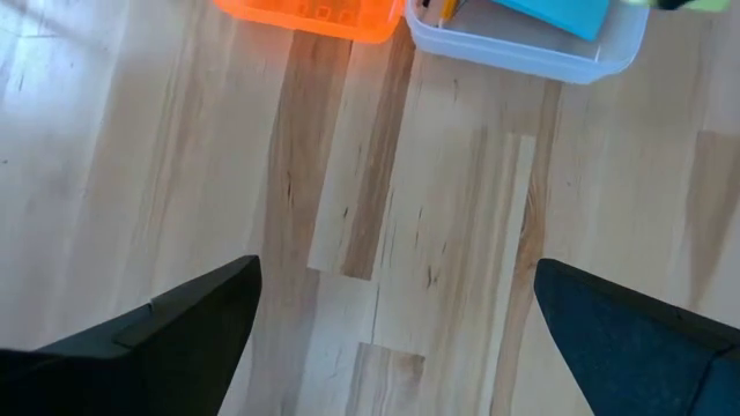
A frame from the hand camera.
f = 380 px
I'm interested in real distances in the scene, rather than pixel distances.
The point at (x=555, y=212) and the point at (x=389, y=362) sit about 14 centimeters from each other.
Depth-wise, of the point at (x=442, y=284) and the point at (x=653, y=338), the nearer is the point at (x=653, y=338).
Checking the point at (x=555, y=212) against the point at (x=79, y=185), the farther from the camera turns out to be the point at (x=79, y=185).
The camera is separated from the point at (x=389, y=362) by 24 centimeters.
